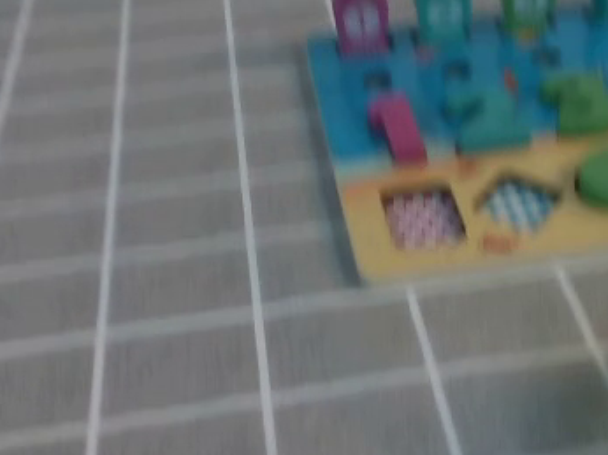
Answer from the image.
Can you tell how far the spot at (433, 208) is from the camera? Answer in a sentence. Relative to the camera, the spot at (433, 208) sits at a depth of 354 mm.
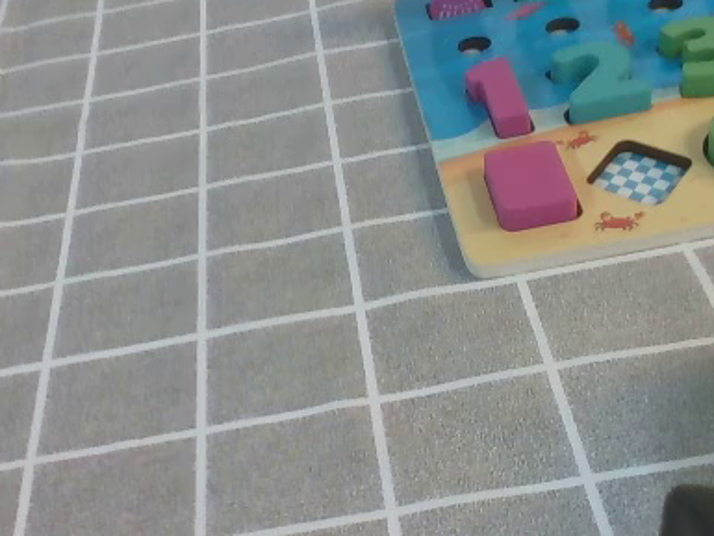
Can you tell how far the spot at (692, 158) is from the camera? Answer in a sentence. Relative to the camera, the spot at (692, 158) sits at a depth of 348 mm.
